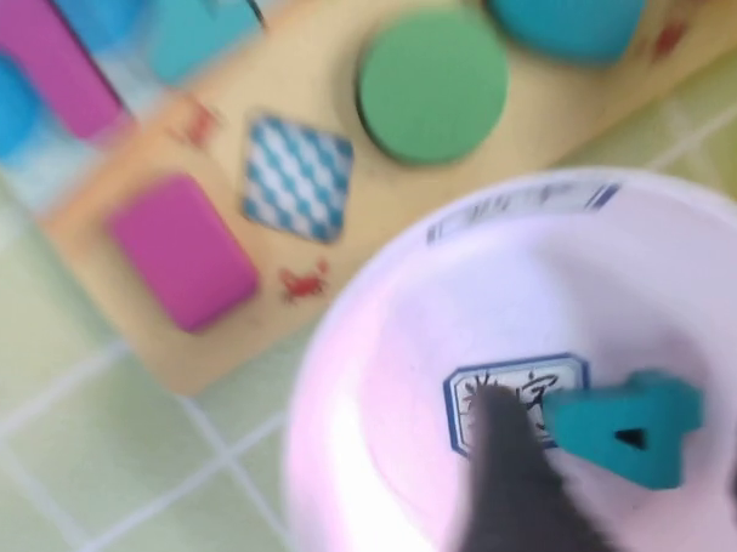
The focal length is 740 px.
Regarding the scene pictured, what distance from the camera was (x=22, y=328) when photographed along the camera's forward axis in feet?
0.67

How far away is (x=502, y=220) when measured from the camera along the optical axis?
17.7 cm

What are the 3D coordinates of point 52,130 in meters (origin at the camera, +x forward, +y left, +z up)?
(0.188, 0.080, 0.037)

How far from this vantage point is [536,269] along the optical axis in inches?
7.44

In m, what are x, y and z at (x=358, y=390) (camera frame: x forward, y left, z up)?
(0.193, 0.003, -0.030)

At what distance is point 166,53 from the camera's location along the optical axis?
17.9 centimetres

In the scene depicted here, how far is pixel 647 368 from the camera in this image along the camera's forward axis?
0.19 metres

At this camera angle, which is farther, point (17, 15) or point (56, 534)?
point (56, 534)

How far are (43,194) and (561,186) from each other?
12.9 centimetres

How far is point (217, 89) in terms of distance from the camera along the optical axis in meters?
0.19

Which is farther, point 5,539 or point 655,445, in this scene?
point 5,539

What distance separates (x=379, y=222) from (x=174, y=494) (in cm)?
9.7

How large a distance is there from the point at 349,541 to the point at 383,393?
0.126 feet

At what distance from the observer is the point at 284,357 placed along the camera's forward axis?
0.666ft

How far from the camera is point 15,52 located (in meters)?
0.18

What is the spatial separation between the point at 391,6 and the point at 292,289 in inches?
2.96

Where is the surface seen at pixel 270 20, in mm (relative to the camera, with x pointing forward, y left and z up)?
(182, 24, 63)

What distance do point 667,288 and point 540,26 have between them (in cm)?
6.8

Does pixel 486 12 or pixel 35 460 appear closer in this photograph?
pixel 486 12

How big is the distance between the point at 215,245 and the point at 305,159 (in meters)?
0.03

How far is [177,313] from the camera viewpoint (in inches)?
7.45
